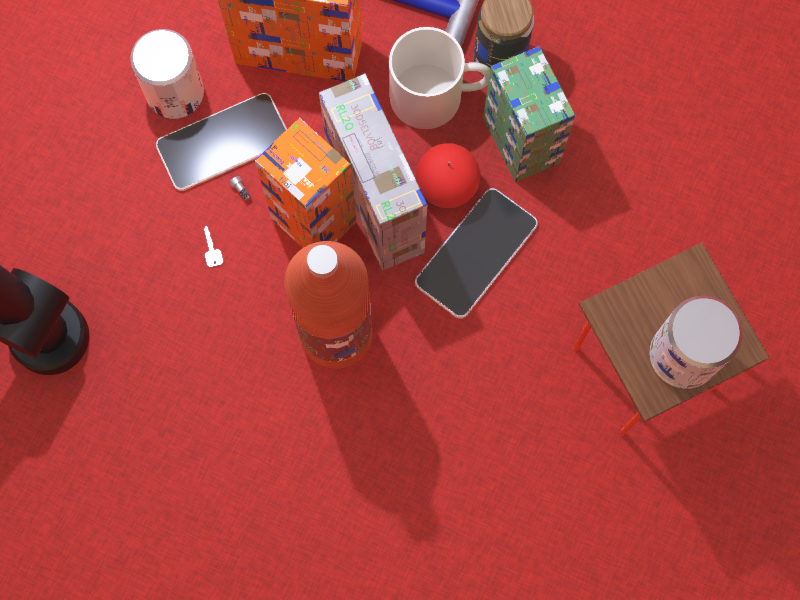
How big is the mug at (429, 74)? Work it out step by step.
Real span ~ 11.6 cm
Opposite edges: (394, 110), (459, 45)
Span in the image = sqrt((459 - 394)**2 + (110 - 45)**2) = 92 px
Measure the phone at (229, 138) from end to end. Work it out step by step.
Real span ~ 15.7 cm
Opposite edges: (166, 166), (280, 116)
Span in the image = sqrt((280 - 166)**2 + (166 - 116)**2) = 124 px
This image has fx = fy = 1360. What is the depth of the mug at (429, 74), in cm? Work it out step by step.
Distance = focal length * real span / span in the image = 1360 * 11.6 / 92 = 171.5 cm
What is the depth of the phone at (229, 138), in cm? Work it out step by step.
Distance = focal length * real span / span in the image = 1360 * 15.7 / 124 = 172.2 cm
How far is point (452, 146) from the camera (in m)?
1.650
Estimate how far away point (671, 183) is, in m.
1.705
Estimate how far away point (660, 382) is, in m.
1.442
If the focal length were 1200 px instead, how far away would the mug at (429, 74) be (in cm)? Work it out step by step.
Distance = focal length * real span / span in the image = 1200 * 11.6 / 92 = 151.3 cm
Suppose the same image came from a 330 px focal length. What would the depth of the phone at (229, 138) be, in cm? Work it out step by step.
Distance = focal length * real span / span in the image = 330 * 15.7 / 124 = 41.8 cm
